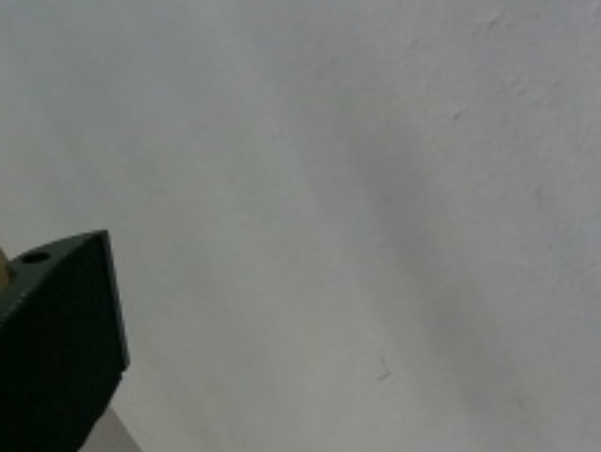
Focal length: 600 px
Query: Depth of the spot at pixel (558, 336) from the viewer, in m?
Result: 0.217 metres.
Query: In this picture, how far from the camera is the spot at pixel (483, 425), in m?
Result: 0.224 metres.
Query: What's the camera's distance to the spot at pixel (81, 195), in m?
Result: 0.226 metres.
Query: What distance separates the spot at pixel (6, 120) from the camera, in m?
Result: 0.225 metres.
Query: Any idea how far the spot at pixel (558, 336) is from the spot at pixel (447, 400), in m?
Result: 0.048 metres.
Query: Distance, the spot at pixel (6, 120) to the spot at pixel (483, 425), in m?
Result: 0.209 metres.
Query: how far the spot at pixel (139, 336) from the spot at pixel (81, 195)
[m]
Result: 0.056 metres.
Query: Check whether the distance from the camera to the spot at pixel (447, 400) is below 0.12 metres. (Y/N)
Result: N.
